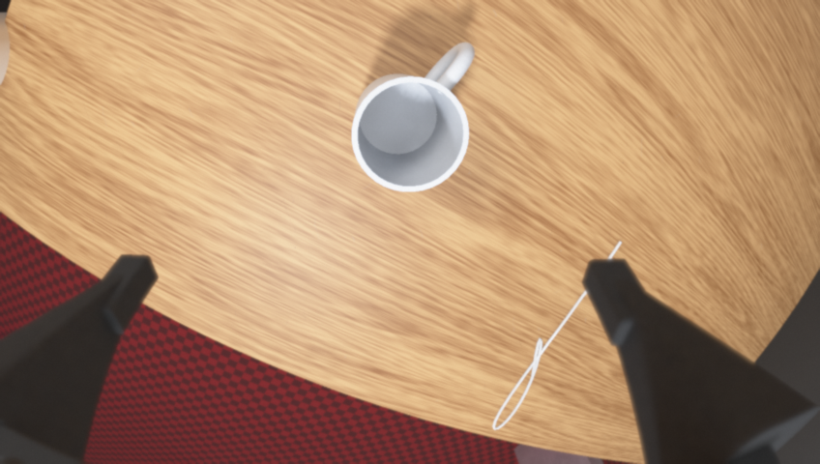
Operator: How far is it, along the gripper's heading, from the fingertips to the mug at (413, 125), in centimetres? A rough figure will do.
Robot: 24
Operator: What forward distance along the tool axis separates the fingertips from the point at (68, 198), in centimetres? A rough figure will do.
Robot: 20
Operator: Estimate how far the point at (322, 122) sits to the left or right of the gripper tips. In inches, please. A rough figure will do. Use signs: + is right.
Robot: -2
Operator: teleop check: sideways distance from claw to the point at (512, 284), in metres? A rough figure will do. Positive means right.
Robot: 0.11
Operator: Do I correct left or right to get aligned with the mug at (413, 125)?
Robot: right
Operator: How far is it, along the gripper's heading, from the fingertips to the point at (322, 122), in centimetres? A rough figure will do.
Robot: 23
